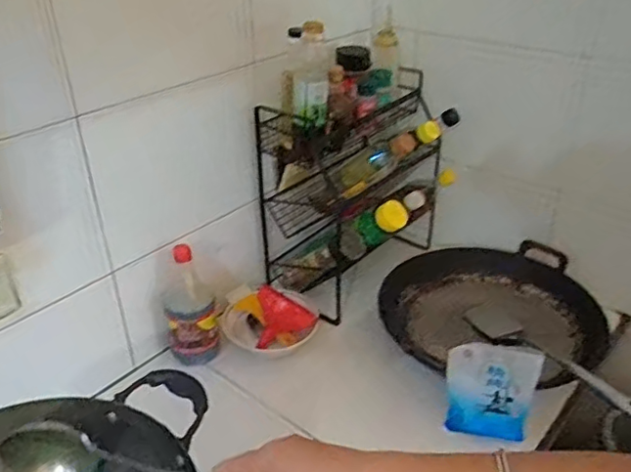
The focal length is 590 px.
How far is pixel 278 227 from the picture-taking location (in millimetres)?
1135

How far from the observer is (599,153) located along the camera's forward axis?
946 millimetres

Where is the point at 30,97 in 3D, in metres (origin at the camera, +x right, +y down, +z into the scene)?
(-0.354, -0.173, 0.733)

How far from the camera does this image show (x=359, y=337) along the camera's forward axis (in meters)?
1.13

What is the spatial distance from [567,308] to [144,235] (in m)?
0.81

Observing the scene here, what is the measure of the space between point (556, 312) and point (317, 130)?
575 millimetres

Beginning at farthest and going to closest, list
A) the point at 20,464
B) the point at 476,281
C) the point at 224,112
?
the point at 476,281 → the point at 224,112 → the point at 20,464

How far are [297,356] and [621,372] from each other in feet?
2.35

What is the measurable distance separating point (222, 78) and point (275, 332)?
451 mm

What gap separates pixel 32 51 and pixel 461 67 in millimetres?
801

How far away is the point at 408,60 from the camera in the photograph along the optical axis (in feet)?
4.35

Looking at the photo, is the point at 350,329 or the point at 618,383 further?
the point at 618,383

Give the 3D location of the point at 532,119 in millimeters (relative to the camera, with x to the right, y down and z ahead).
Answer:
(388, -208, 1075)

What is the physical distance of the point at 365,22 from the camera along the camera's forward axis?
124.8 cm

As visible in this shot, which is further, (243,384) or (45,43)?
(243,384)

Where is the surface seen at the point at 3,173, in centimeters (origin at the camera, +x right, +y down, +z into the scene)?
(-39.3, -7.9, 74.1)

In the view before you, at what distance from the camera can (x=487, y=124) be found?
1193 millimetres

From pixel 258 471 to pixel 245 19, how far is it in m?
0.74

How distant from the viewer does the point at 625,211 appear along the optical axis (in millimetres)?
1004

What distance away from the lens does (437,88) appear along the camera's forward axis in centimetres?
130.2

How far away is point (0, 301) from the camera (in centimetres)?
78.2

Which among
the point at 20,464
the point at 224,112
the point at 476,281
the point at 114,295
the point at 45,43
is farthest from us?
the point at 476,281

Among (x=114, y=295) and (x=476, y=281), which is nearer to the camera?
(x=114, y=295)
